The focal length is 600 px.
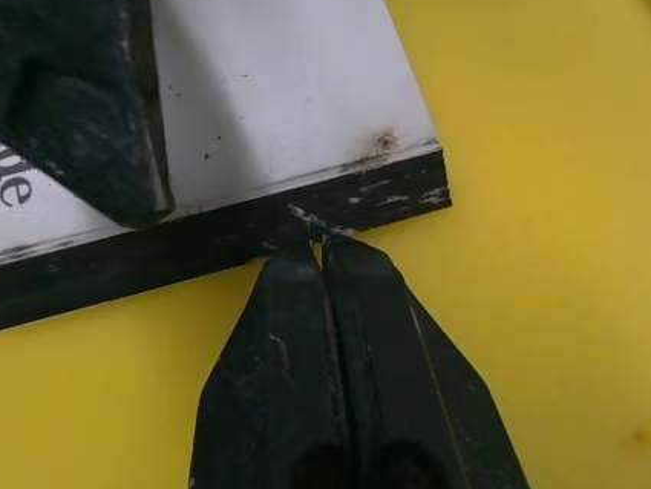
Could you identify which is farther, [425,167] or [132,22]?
[425,167]

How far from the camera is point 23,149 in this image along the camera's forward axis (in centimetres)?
6.1

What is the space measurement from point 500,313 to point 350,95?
46 millimetres

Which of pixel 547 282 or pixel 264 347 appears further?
pixel 547 282

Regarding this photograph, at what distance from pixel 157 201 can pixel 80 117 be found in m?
0.01

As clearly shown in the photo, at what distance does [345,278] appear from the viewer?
8.3cm

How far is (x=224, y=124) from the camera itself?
0.10 m

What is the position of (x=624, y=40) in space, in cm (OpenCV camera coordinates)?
(6.2, -4.3, 12.7)

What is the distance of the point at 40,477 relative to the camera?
94mm

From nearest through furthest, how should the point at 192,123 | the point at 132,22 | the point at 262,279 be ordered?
1. the point at 132,22
2. the point at 262,279
3. the point at 192,123

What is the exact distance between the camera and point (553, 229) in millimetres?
111

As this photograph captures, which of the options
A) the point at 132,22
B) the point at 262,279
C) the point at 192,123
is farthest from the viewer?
the point at 192,123

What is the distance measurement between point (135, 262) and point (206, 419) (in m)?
0.04

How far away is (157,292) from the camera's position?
4.08 inches

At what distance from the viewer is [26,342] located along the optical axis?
0.329 feet

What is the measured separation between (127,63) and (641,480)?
95 mm

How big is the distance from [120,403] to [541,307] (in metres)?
0.07

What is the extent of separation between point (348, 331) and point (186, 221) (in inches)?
1.55

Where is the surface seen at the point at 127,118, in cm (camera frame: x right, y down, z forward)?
(-2.0, -1.3, 5.9)

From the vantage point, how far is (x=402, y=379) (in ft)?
0.22

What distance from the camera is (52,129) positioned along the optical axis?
60 mm

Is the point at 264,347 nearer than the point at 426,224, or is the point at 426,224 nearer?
the point at 264,347

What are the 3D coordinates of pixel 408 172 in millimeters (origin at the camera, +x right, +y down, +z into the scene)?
(14, -13, 106)
